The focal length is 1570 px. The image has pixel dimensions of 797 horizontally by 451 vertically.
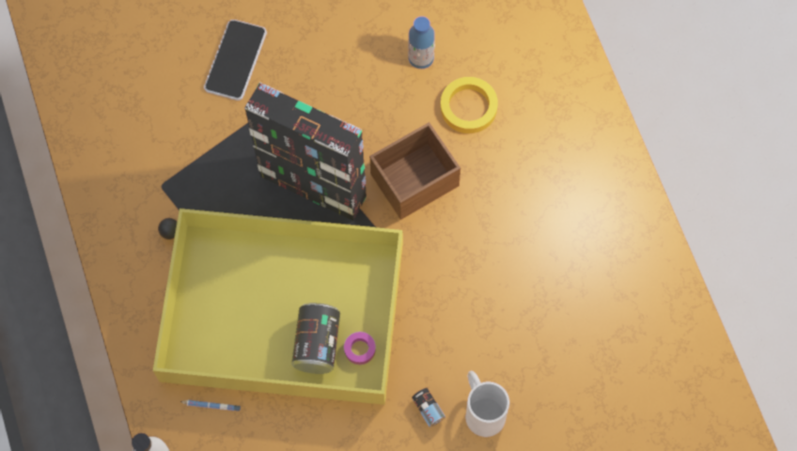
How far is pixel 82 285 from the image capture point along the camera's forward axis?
3565mm

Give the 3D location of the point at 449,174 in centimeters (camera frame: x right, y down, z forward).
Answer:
(9.2, -9.2, 281.3)

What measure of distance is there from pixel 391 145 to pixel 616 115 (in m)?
0.440

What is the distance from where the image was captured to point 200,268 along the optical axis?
2843mm

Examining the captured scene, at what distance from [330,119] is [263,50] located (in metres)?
0.443

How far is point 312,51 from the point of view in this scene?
2999mm

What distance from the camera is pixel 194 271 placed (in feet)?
9.321

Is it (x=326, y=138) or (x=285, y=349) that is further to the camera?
(x=285, y=349)

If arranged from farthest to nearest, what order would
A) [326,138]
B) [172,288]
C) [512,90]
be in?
[512,90], [172,288], [326,138]

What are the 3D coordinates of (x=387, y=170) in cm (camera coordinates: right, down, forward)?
(-2.0, -10.2, 290.8)

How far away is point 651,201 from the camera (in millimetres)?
2886

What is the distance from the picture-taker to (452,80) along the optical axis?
297.5 cm

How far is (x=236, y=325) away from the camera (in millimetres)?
2804

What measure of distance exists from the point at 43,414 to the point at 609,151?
1.132 metres

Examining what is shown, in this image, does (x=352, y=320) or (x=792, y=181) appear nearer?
(x=352, y=320)

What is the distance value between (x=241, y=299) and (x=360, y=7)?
628 mm

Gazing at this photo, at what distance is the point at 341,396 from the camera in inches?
107.69

